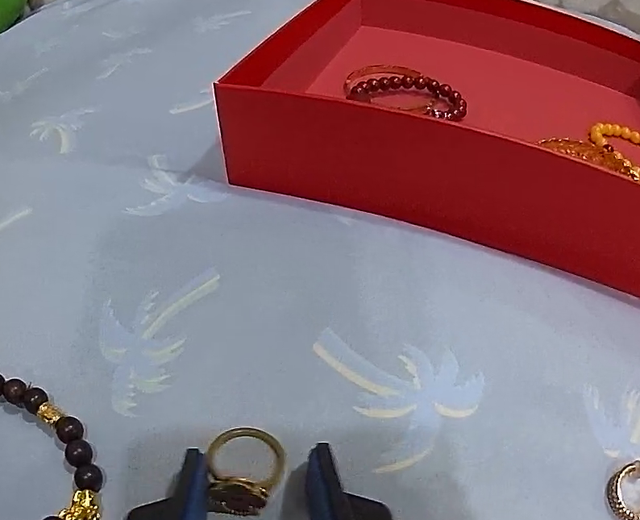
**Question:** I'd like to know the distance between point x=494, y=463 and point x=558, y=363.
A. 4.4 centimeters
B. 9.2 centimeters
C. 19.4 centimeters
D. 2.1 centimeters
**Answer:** A. 4.4 centimeters

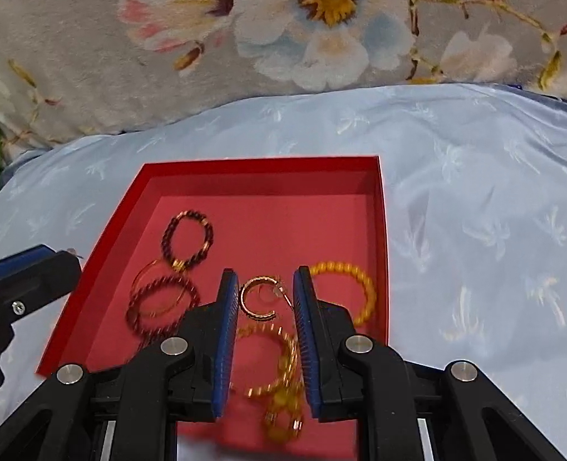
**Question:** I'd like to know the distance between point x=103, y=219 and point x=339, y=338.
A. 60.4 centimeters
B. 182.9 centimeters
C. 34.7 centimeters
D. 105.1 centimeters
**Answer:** C. 34.7 centimeters

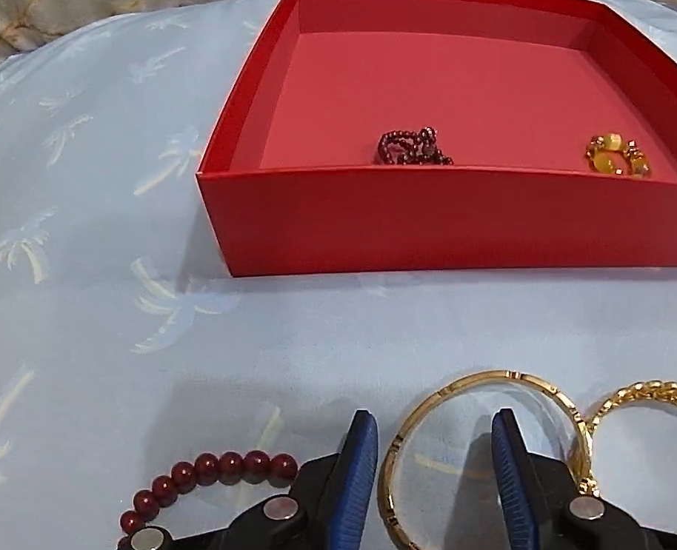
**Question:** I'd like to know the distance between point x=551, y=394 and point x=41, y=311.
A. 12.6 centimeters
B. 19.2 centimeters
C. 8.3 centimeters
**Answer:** B. 19.2 centimeters

